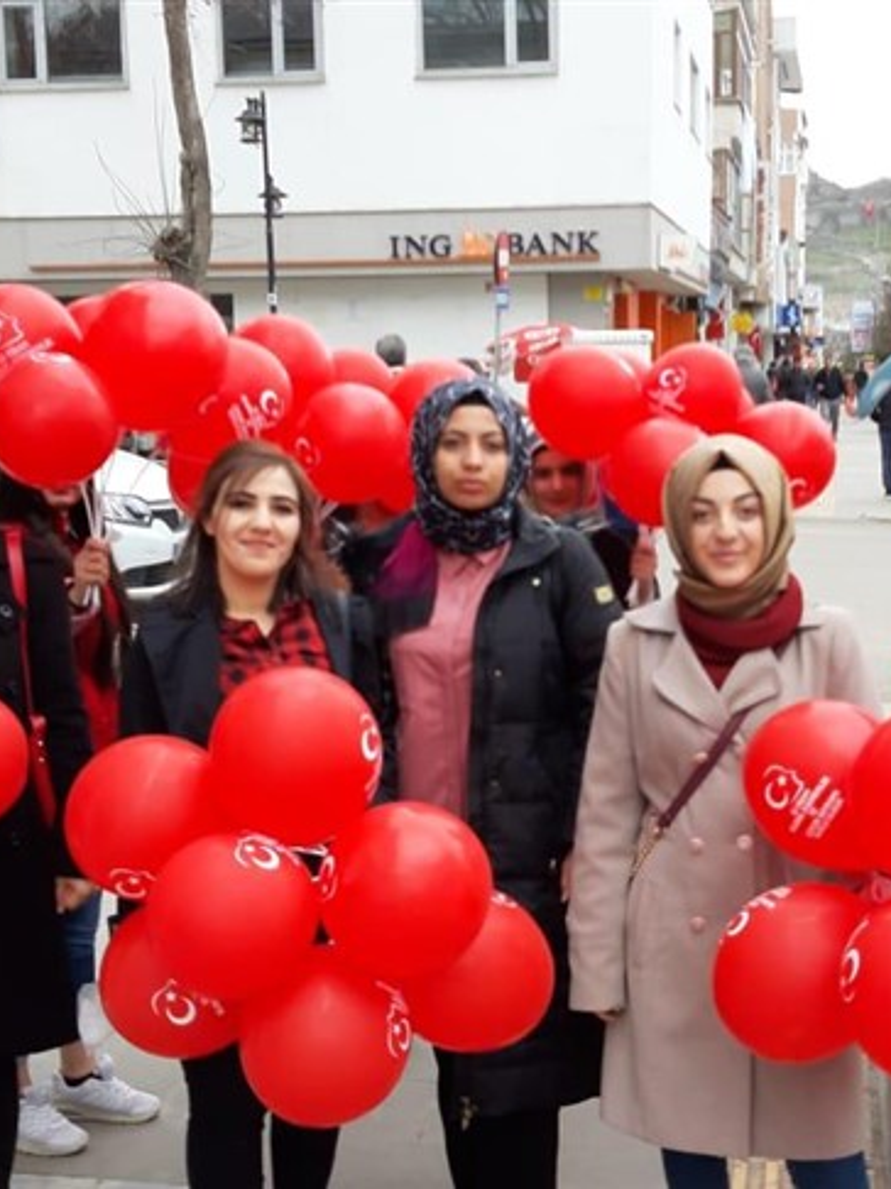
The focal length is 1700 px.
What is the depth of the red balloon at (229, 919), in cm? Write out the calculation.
Edge pixels: (139, 917), (320, 915)
True size ≈ 28.4 cm
Size in the image = √((320 − 139)² + (917 − 915)²) = 181 px
Distance = focal length × true size ÷ size in the image = 1700 × 28.4 ÷ 181 = 266.7 cm
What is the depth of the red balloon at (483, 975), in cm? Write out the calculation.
Edge pixels: (533, 917), (426, 1042)
True size ≈ 27.9 cm
Size in the image = √((533 − 426)² + (1042 − 917)²) = 165 px
Distance = focal length × true size ÷ size in the image = 1700 × 27.9 ÷ 165 = 287.5 cm
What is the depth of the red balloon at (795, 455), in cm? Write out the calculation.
Edge pixels: (756, 405), (822, 493)
True size ≈ 31.2 cm
Size in the image = √((822 − 756)² + (493 − 405)²) = 110 px
Distance = focal length × true size ÷ size in the image = 1700 × 31.2 ÷ 110 = 482.2 cm
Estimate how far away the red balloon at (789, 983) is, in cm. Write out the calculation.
Edge pixels: (790, 884), (790, 1064)
True size ≈ 29.0 cm
Size in the image = 1064 − 884 = 180 px
Distance = focal length × true size ÷ size in the image = 1700 × 29.0 ÷ 180 = 273.9 cm
